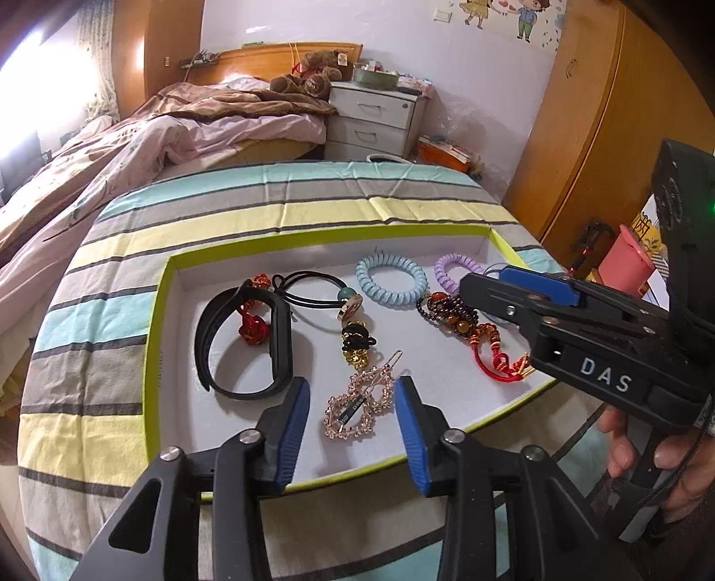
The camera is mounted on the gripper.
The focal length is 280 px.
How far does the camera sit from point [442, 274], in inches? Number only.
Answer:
8.5
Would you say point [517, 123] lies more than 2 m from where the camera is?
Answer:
No
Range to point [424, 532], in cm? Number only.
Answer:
10.6
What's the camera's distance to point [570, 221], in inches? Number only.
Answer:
27.4
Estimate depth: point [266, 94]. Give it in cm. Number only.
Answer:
94.5
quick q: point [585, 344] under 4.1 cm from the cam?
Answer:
No
